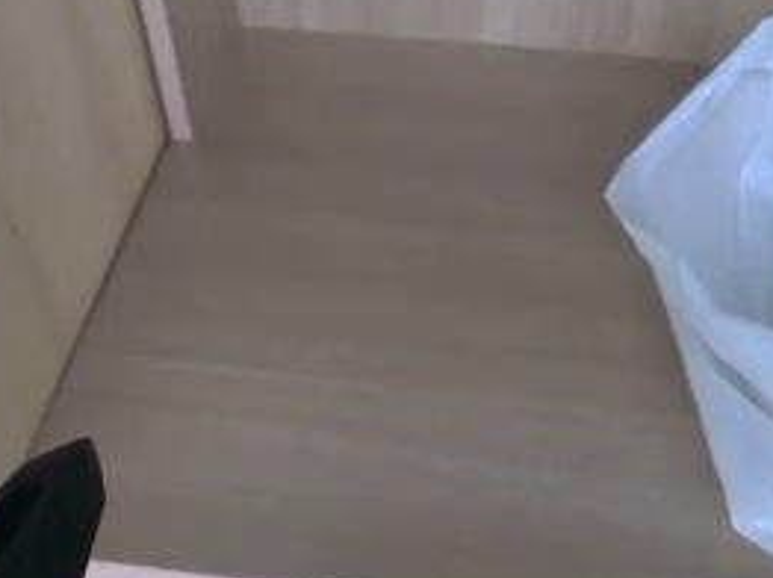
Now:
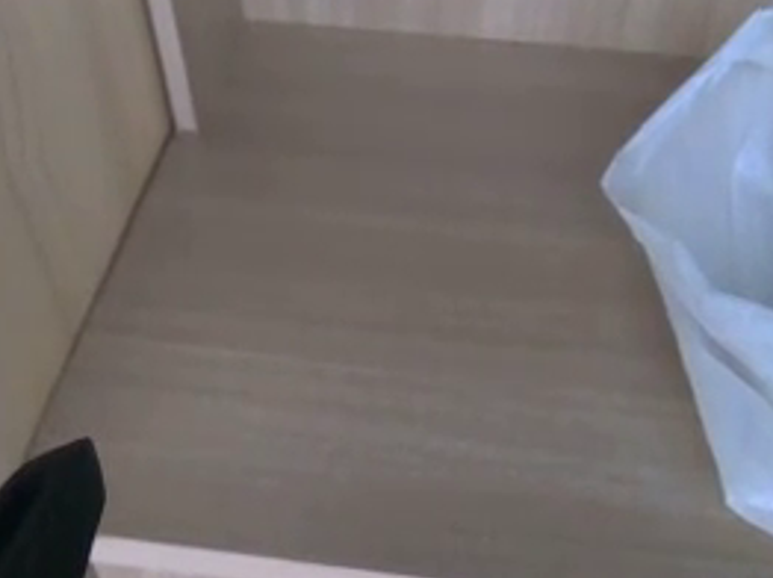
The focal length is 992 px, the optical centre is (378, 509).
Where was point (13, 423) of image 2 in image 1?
[6, 440]
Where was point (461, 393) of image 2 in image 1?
[463, 411]
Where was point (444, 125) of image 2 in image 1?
[444, 133]
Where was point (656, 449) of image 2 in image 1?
[661, 468]
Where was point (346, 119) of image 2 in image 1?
[345, 128]
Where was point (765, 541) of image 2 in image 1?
out of view
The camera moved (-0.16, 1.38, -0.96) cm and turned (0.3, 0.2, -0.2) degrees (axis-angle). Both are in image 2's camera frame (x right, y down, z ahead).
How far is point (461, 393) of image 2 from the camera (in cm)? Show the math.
Same point in image 1: (463, 411)
Lens distortion: small
Corrected for the turn = (463, 411) rotated by (-0.3, -0.2, 0.2) degrees = (460, 417)
Disparity in y = 417 - 393 = 24 px
Pixels from centre = 417 - 509 = -92 px
Depth = (focal length * move down - pixels from centre * move ahead) / disparity = (992 * 1.38 - (-92) * (-0.96)) / 24 = (1368.96 - 88.32) / 24 = 1280.64 / 24 = 53.4 cm
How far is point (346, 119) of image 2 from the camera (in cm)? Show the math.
Same point in image 1: (345, 128)
Lens distortion: small
Corrected for the turn = (345, 128) rotated by (-0.3, -0.2, 0.2) degrees = (343, 134)
Disparity in y = 134 - 119 = 15 px
Pixels from centre = 134 - 509 = -375 px
Depth = (focal length * move down - pixels from centre * move ahead) / disparity = (992 * 1.38 - (-375) * (-0.96)) / 15 = (1368.96 - 360) / 15 = 1008.96 / 15 = 67.3 cm
